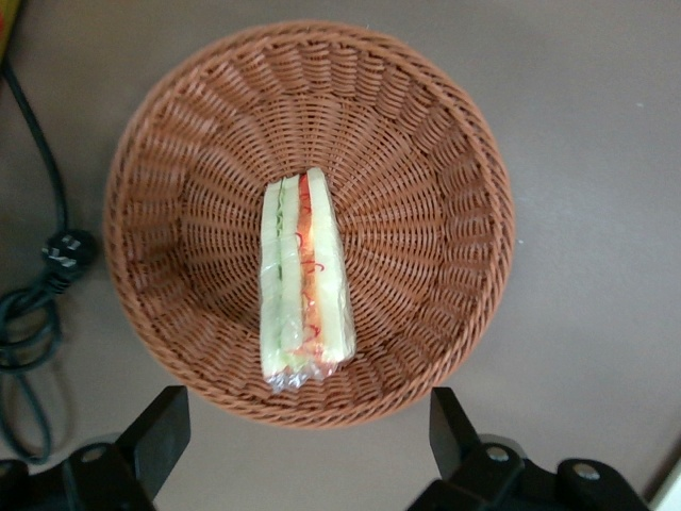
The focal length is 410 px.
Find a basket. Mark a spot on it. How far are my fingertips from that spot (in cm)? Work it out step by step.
Where the fingertips would meet: pixel (312, 393), depth ≈ 16.3 cm
Basket: pixel (426, 160), depth ≈ 32.5 cm
Ahead = object depth − fingertip depth = 32.5 − 16.3 = 16.2 cm
Right of the fingertips ≈ 7.7 cm
Down from the fingertips ≈ -13.2 cm
Straight-line distance = √(ahead² + right² + down²) = √(16.2² + 7.7² + (-13.2)²) = 22.3 cm
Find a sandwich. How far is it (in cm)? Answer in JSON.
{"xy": [303, 287], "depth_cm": 25.1}
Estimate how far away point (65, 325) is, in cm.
36.2
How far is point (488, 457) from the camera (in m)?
0.103
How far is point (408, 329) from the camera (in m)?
0.339
